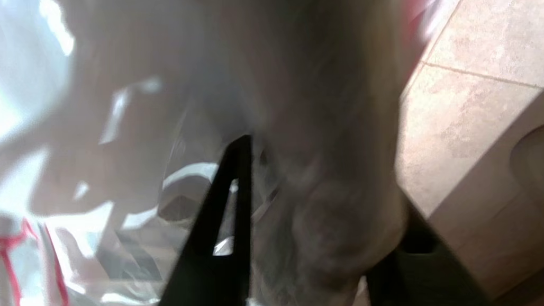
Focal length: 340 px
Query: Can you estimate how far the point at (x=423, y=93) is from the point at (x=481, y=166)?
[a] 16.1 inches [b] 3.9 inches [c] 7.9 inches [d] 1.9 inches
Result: c
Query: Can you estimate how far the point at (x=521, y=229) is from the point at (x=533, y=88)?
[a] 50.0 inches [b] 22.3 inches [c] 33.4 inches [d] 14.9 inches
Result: d
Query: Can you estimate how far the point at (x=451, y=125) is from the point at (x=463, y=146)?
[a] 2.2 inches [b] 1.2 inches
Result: a
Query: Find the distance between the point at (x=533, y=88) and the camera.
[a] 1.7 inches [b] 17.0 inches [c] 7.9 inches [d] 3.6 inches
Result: b
